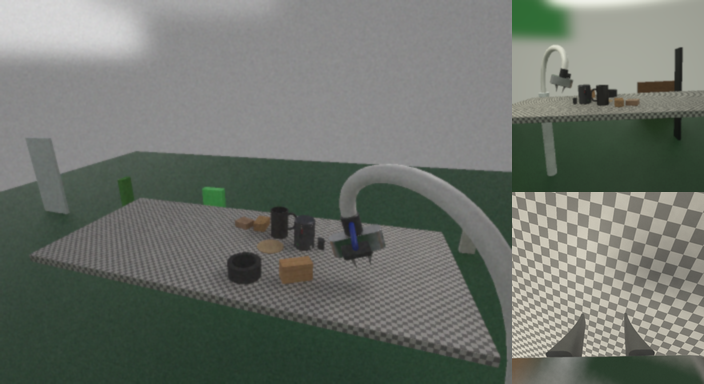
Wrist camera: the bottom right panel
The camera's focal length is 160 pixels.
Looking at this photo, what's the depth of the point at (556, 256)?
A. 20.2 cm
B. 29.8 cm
A
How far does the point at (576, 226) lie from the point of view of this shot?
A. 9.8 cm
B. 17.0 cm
B
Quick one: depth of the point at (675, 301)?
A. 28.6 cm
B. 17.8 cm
B
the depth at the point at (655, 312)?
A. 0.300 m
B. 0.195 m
B
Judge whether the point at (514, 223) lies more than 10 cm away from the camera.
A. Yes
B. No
A
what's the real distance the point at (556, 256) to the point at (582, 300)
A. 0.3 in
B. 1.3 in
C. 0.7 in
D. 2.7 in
D
